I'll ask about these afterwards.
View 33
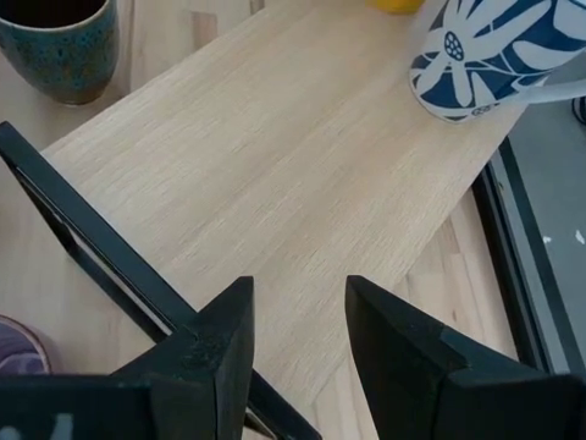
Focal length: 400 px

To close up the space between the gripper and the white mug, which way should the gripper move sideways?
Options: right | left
right
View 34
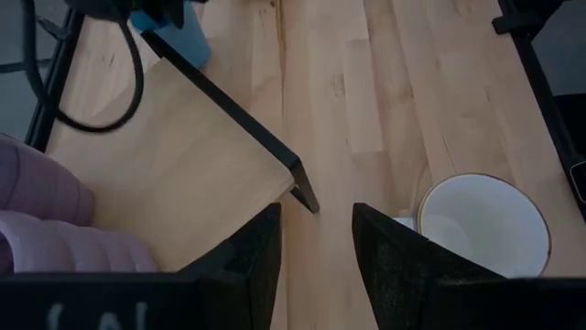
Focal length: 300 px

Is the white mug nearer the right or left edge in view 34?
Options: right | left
right
